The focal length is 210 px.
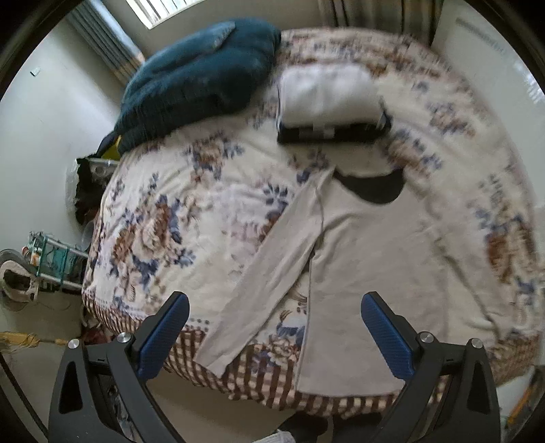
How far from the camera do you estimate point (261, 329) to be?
0.40 meters

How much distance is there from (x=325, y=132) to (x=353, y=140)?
0.257ft

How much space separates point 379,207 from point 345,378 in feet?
1.20

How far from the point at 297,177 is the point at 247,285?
0.901 feet

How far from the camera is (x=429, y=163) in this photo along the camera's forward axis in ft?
1.38

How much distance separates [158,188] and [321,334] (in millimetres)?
641

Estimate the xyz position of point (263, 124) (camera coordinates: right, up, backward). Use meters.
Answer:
(-0.033, 0.322, -0.593)

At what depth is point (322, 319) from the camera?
14.77 inches

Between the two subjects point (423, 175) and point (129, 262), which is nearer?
point (423, 175)

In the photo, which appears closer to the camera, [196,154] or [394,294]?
[394,294]

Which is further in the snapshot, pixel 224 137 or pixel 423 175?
pixel 224 137

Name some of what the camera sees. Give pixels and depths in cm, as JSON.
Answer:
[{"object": "teal plush blanket", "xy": [201, 78], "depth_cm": 58.8}, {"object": "floral bedspread", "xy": [170, 211], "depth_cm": 57.3}, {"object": "pale grey long-sleeved shirt", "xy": [368, 259], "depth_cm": 39.2}]

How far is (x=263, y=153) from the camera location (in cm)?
55.0

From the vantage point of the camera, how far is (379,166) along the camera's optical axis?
0.46 meters

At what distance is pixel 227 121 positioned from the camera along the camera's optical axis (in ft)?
2.12

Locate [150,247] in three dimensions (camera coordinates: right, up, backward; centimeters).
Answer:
(-36.8, -5.3, -55.2)

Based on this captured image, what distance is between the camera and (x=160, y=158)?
2.263ft

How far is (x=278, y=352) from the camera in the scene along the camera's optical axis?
0.37m
